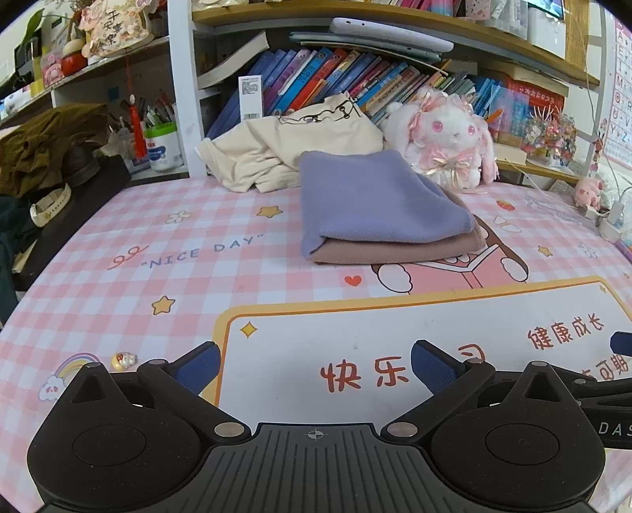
The desk mat at 119,221 sits 40cm from the camera.
Looking through the camera, the spot at pixel 197,327 is about 24cm away.
The spot at pixel 563,303 appears at a camera distance of 25cm.
Relative to the camera, the spot at pixel 211,191 sits at a depth of 46cm.
From the spot at pixel 434,234 to the desk mat at 119,221 it is 46cm.
Along the camera's viewing axis, the spot at pixel 434,234 is 28cm out.
